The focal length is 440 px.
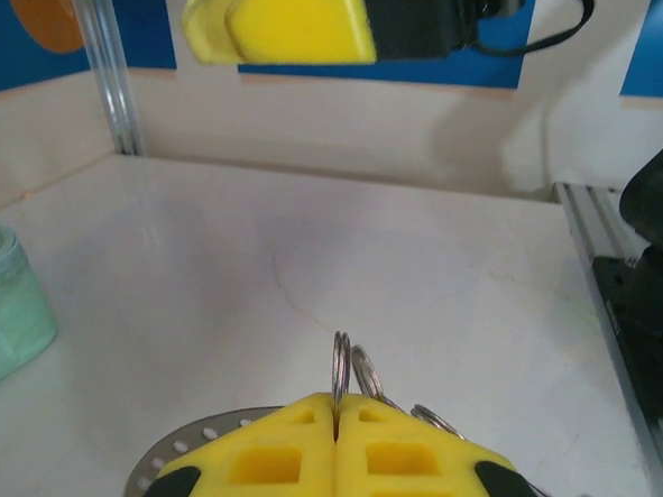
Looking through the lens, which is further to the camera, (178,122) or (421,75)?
(178,122)

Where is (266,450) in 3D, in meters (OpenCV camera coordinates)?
(-0.011, 0.033, 0.072)

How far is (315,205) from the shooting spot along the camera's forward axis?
22.62 inches

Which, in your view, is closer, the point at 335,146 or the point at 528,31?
the point at 528,31

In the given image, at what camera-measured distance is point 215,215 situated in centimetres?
55.4

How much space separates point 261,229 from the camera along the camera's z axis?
52.2 cm

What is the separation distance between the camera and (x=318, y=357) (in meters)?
0.346

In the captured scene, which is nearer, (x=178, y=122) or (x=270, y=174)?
(x=270, y=174)

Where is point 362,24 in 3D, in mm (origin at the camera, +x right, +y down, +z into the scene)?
(9, -62, 121)

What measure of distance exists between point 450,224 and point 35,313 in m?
0.426

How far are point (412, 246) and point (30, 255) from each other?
41.8 cm

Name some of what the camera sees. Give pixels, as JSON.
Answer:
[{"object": "keyring", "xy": [340, 365]}]

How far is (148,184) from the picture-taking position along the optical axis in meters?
0.639

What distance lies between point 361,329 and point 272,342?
0.249ft

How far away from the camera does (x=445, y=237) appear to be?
503mm

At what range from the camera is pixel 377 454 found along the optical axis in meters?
0.071

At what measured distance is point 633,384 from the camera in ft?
1.045

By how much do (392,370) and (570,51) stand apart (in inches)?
18.79
